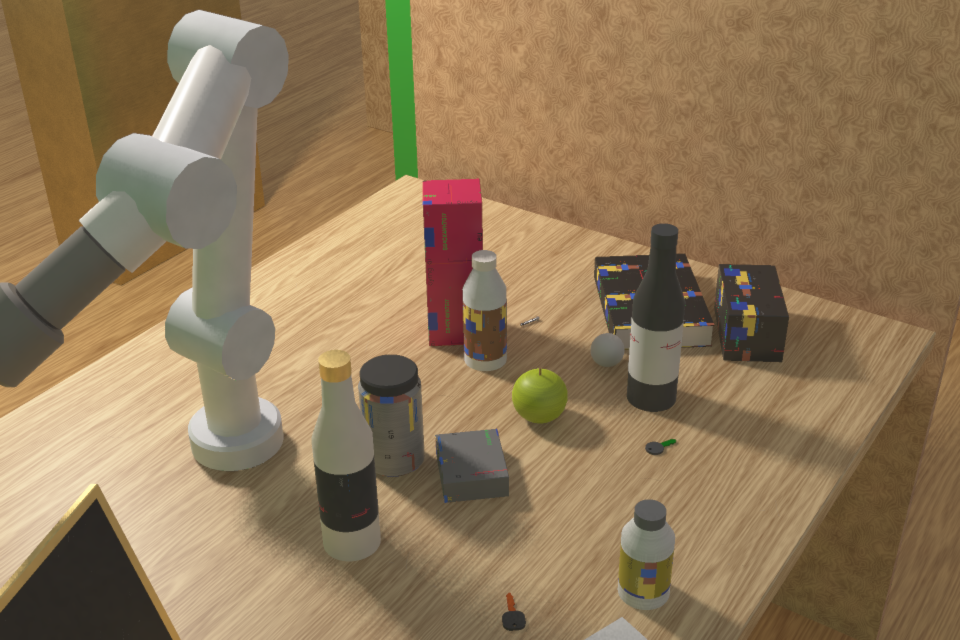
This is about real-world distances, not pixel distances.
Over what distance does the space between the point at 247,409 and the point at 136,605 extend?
32.3 centimetres

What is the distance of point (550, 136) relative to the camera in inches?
71.57

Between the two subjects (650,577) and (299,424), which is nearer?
(650,577)

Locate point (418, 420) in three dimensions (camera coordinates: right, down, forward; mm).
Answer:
(-67, 110, 1285)

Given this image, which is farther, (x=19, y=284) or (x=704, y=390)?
(x=704, y=390)

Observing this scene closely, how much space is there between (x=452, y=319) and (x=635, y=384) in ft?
0.851

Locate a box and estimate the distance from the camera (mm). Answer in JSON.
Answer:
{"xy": [449, 252], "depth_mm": 1456}

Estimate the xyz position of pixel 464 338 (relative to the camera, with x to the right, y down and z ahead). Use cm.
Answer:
(-2.0, 2.3, 147.9)

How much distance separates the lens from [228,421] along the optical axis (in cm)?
130.8

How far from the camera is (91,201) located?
9.249ft

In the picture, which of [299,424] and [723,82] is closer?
[299,424]

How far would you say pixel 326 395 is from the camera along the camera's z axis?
1109mm

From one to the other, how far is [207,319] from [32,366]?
27.7 centimetres

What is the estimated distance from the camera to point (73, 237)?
0.983 metres

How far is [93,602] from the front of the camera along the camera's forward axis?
97.9 centimetres

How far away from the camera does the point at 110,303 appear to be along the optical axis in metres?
2.850

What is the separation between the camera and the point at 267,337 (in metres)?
1.281

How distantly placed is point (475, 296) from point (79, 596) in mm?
620
